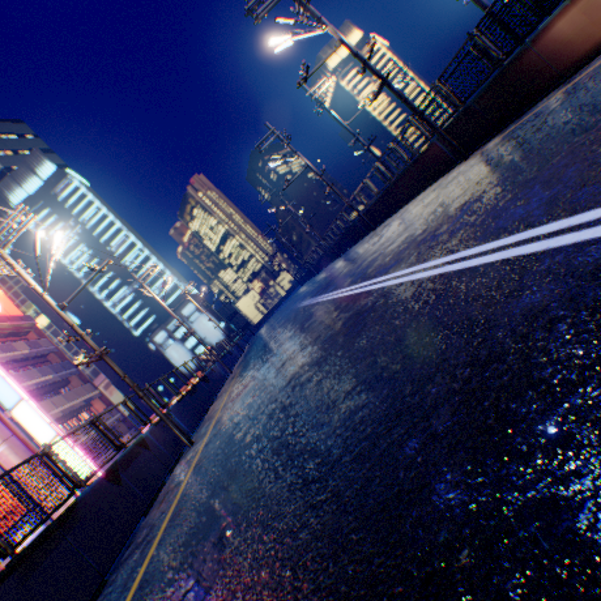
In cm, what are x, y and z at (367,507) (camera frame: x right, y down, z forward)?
(39, 123, 254)

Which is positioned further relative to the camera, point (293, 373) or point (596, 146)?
point (293, 373)

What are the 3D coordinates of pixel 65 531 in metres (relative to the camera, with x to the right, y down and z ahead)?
(-4.08, 4.01, 6.94)

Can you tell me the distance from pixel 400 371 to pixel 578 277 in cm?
159

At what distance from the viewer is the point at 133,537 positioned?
8026mm

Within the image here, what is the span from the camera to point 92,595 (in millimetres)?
6400

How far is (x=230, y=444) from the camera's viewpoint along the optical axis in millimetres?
7699

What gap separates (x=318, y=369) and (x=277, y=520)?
3574 mm

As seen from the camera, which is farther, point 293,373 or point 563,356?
point 293,373

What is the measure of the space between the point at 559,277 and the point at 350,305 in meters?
6.70

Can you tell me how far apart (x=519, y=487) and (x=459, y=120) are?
49.5ft

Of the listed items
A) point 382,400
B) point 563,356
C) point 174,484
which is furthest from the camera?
point 174,484

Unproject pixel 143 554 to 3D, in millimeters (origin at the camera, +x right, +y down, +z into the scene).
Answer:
(-2417, 3881, 6214)

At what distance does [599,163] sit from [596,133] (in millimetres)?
1187

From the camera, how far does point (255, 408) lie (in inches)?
345

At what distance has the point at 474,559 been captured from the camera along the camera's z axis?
1.69m

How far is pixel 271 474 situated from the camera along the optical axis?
4440 mm

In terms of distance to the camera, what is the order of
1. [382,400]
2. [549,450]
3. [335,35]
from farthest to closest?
[335,35], [382,400], [549,450]

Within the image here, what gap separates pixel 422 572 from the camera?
183 centimetres

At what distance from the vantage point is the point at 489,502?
1.87m

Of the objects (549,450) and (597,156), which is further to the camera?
(597,156)

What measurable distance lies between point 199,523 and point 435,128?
47.1 feet

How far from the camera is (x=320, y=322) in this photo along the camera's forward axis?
457 inches
